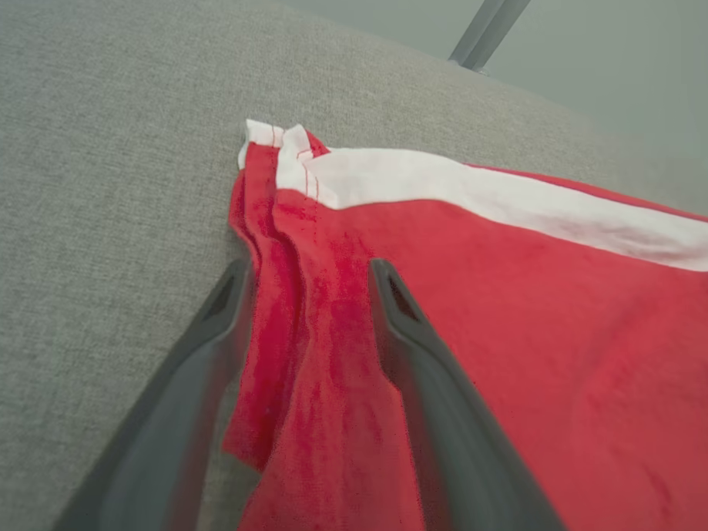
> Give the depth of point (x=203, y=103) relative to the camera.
Around 0.162 metres
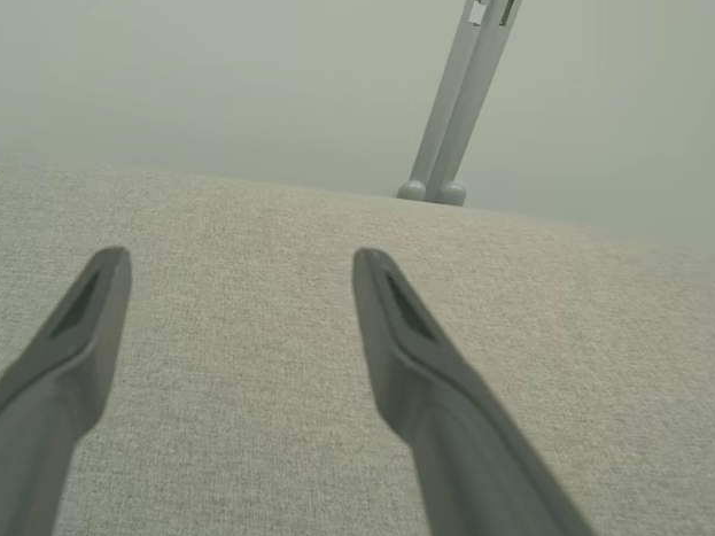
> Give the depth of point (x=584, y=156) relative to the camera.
Around 0.859 metres
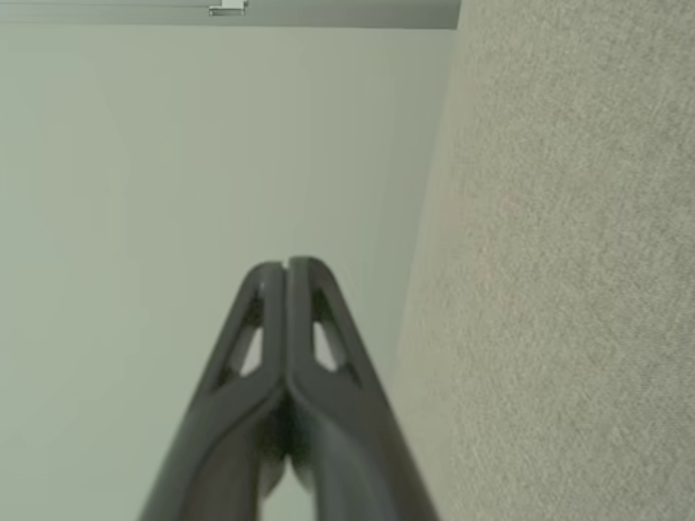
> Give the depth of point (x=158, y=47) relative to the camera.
Around 0.672 metres
